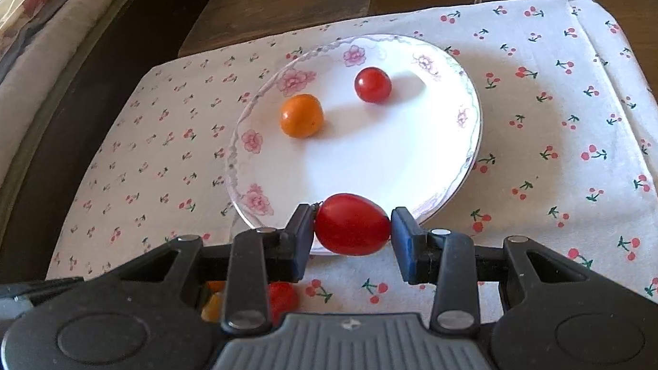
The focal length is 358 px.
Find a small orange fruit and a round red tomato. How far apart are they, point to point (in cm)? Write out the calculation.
Small orange fruit: at (301, 116), depth ≈ 27.0 cm
Round red tomato: at (373, 84), depth ≈ 27.0 cm
Offset in the image plane ≈ 5.9 cm
Depth offset = 27.0 - 27.0 = 0.0 cm
Straight-line distance = sqrt(offset in the image plane^2 + depth offset^2) = sqrt(5.9^2 + 0.0^2) = 5.9 cm
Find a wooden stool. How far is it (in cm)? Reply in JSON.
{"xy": [295, 0], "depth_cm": 43.3}
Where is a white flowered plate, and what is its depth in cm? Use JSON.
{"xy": [394, 161], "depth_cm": 24.9}
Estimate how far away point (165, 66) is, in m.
0.45
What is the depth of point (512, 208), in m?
0.21
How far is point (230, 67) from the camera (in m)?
0.39
